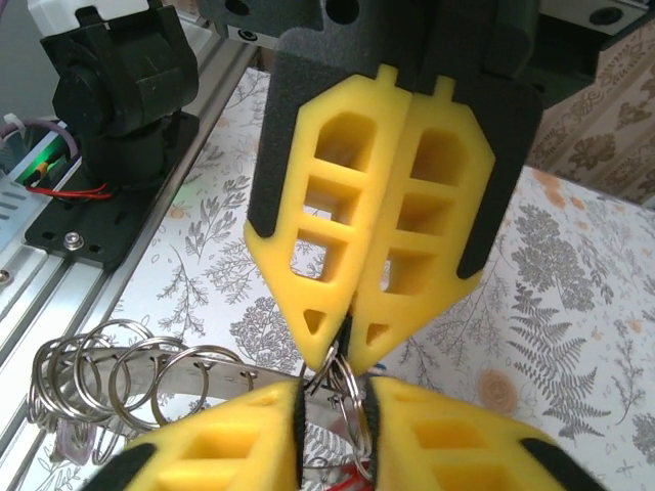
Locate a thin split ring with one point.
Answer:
(343, 384)

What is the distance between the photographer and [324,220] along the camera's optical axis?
0.267 ft

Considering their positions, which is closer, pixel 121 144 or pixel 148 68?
pixel 148 68

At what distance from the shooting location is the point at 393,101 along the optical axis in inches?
2.95

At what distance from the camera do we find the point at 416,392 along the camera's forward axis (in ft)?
0.262

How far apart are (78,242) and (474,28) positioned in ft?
1.049

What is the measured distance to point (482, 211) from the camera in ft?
0.274

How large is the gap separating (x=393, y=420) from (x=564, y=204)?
58.3cm

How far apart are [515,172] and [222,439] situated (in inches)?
3.01

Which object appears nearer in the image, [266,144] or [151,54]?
[266,144]

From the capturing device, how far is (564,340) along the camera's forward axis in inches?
15.92

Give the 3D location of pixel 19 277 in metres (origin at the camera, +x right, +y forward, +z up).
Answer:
(-0.226, 0.287, -0.024)

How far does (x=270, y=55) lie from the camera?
1.913 ft

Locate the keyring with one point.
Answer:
(205,384)

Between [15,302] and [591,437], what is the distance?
18.61 inches

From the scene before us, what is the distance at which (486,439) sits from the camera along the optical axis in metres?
0.063

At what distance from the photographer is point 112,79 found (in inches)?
9.65

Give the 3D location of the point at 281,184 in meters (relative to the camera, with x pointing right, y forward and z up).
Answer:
(-0.009, 0.078, 0.012)

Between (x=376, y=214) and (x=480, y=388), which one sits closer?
(x=376, y=214)
